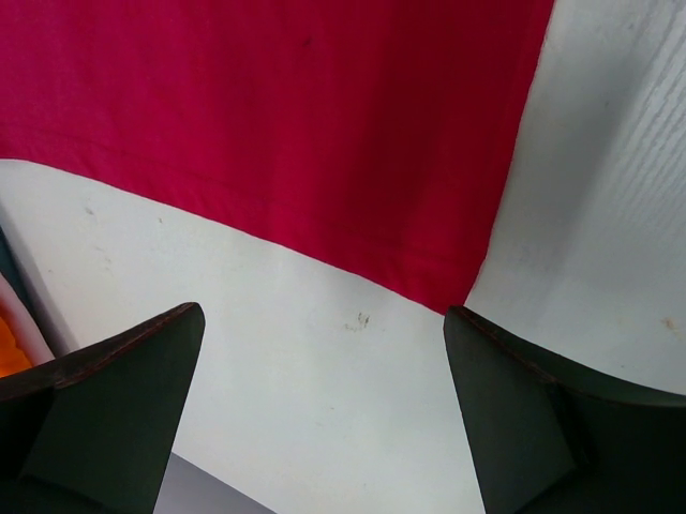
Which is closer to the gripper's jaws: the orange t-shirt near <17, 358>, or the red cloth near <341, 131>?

The red cloth

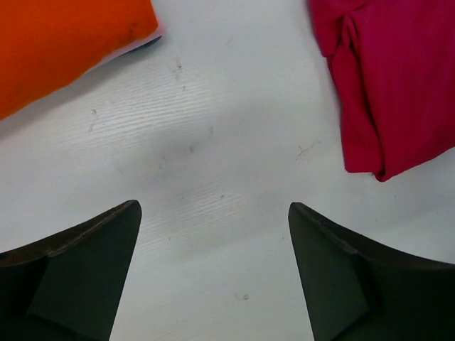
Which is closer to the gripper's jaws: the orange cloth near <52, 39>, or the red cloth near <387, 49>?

The orange cloth

